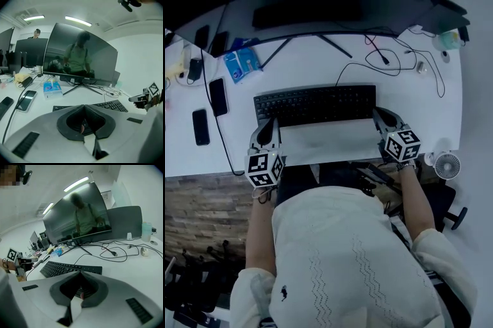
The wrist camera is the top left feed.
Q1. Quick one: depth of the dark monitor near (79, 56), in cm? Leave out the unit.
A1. 29.3

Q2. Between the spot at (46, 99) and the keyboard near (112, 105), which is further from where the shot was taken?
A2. keyboard near (112, 105)

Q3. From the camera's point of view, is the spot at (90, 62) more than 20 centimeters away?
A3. yes

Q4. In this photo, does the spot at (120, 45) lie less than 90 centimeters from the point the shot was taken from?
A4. no

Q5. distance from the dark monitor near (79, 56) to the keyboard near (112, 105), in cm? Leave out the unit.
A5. 37.3

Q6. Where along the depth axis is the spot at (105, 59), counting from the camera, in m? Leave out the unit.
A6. 0.366

